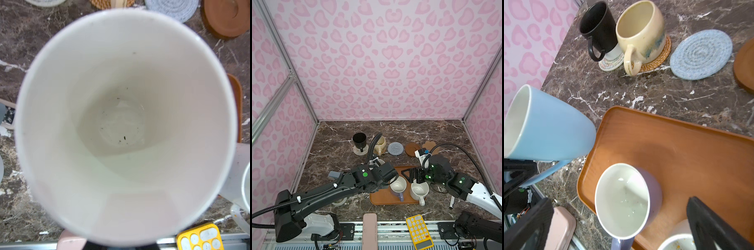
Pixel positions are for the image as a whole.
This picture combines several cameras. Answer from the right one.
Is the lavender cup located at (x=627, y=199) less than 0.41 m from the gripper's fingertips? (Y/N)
Y
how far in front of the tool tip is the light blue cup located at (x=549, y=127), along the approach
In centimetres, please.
7.7 cm
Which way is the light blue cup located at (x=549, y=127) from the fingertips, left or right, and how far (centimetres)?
7.5 cm to the left
